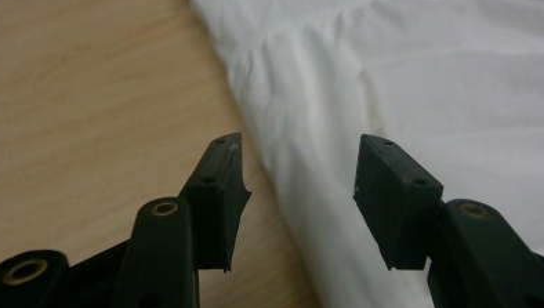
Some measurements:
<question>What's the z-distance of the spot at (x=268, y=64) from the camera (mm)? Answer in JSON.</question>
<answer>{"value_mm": 216}</answer>
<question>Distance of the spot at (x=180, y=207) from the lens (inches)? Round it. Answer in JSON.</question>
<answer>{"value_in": 3}</answer>
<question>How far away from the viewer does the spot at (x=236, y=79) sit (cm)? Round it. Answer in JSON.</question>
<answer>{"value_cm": 21}</answer>
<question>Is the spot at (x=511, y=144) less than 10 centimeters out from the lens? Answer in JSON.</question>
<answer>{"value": false}</answer>
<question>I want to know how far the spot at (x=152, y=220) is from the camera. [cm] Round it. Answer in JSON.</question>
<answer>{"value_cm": 7}</answer>
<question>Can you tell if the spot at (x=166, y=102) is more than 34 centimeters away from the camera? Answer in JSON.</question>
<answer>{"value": false}</answer>
